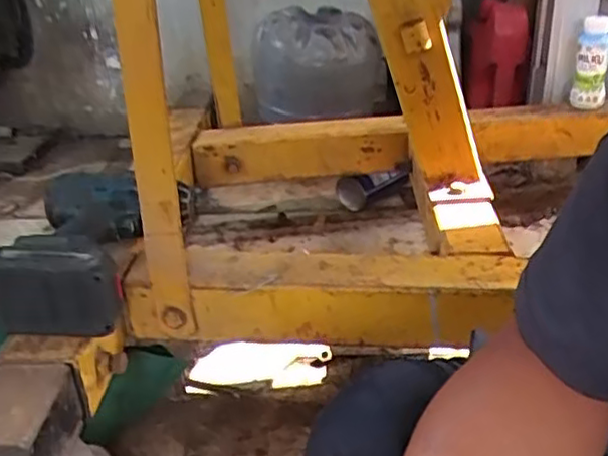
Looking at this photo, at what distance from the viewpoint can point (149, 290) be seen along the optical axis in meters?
0.693

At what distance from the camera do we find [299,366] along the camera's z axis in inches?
32.06

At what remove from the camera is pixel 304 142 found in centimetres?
100.0

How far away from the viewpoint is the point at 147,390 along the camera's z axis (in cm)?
72.5

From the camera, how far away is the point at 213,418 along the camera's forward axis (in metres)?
0.757

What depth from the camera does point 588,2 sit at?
101.2cm

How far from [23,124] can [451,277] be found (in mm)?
1125

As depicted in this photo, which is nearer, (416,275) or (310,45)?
(416,275)

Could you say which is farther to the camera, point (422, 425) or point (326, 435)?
point (326, 435)

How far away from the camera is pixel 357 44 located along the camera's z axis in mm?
1188

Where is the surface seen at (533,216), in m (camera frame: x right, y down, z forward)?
(0.381, -0.019, 1.106)

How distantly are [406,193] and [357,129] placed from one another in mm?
219

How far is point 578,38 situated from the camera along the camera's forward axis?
39.83 inches

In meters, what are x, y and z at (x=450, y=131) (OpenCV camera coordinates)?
(0.174, -0.115, 0.796)

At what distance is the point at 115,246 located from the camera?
722 mm

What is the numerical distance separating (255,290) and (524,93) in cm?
80.8

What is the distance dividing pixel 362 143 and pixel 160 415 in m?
0.491

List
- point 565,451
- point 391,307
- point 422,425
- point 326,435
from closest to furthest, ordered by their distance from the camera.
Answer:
point 565,451 → point 422,425 → point 326,435 → point 391,307

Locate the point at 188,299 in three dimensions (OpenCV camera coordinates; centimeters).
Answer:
(-11.9, 7.5, 71.5)

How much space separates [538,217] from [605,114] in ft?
0.637

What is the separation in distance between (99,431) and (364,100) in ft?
2.787

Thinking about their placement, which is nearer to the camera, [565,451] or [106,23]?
[565,451]

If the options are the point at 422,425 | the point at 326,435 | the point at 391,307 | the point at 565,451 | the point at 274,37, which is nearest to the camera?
the point at 565,451
